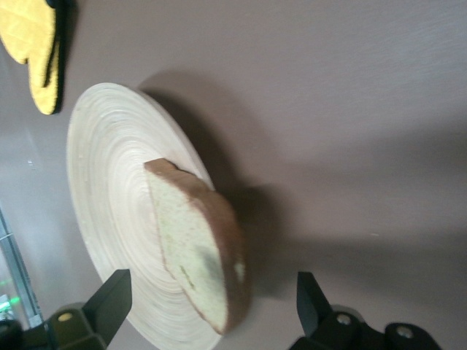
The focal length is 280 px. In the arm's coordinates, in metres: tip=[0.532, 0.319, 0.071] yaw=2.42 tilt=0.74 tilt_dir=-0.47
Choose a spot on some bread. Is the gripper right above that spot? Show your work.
Bread: at (198, 243)
Where the gripper would land: (224, 273)
Offset right in the image ≈ -0.027 m
Offset up in the image ≈ 0.008 m
Image right, in the arm's axes = (cos(yaw), sin(yaw)) = (cos(2.42), sin(2.42)) = (-0.751, 0.661)
Image up, in the arm's axes = (-sin(yaw), cos(yaw)) = (-0.661, -0.751)
Move = offset right × image right + offset up × image up = -0.027 × (-0.751, 0.661) + 0.008 × (-0.661, -0.751) = (0.015, -0.024) m
New position = tip + move = (0.532, 0.319) + (0.015, -0.024) = (0.547, 0.295) m
Length of the move = √(0.015² + (-0.024)²) = 0.028 m
Lined up (within 0.02 m)? 0.028 ≥ 0.02, so no
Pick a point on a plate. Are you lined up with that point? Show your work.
Plate: at (109, 189)
Where the gripper would land: (224, 273)
Offset right in the image ≈ -0.258 m
Offset up in the image ≈ -0.018 m (measured parallel to the ground, though from here the point appears above the landing spot)
Image right, in the arm's axes = (cos(yaw), sin(yaw)) = (cos(2.42), sin(2.42)) = (-0.751, 0.661)
Image up, in the arm's axes = (-sin(yaw), cos(yaw)) = (-0.661, -0.751)
Move = offset right × image right + offset up × image up = -0.258 × (-0.751, 0.661) + (-0.018) × (-0.661, -0.751) = (0.206, -0.157) m
New position = tip + move = (0.532, 0.319) + (0.206, -0.157) = (0.738, 0.162) m
Length of the move = √(0.206² + (-0.157)²) = 0.259 m
Lined up (within 0.02 m)? 0.259 ≥ 0.02, so no
